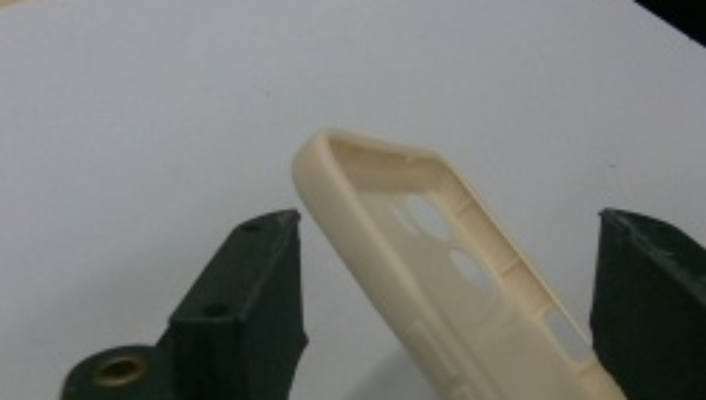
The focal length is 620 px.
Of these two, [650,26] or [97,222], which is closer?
[97,222]

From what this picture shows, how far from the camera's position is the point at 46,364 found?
22.2 centimetres

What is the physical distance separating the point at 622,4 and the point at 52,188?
40.9cm

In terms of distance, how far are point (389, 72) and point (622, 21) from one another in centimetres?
20.5

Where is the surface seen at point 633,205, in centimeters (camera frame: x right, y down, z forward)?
(15.4, 0.3, 32.7)

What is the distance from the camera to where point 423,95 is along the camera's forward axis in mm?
351

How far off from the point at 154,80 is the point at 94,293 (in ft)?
0.403

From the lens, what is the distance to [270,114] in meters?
0.319

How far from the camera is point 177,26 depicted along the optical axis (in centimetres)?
34.7

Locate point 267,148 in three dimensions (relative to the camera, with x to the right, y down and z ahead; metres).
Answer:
(-0.041, -0.025, 0.304)

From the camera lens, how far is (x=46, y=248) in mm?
250

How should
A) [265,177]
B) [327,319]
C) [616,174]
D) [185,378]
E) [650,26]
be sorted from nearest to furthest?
[185,378]
[327,319]
[265,177]
[616,174]
[650,26]

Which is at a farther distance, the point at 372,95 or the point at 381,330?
the point at 372,95

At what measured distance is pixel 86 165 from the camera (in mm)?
278

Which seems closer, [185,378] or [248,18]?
[185,378]

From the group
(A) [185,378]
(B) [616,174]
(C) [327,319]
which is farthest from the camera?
(B) [616,174]

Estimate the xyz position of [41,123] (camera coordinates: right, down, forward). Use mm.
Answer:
(-140, -34, 288)

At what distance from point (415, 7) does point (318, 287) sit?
223 millimetres

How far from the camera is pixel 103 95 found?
30.6 centimetres

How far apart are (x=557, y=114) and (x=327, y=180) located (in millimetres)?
285

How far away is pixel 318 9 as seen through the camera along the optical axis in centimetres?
38.2

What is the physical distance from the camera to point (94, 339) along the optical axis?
0.230 metres

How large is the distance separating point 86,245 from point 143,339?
1.90 inches
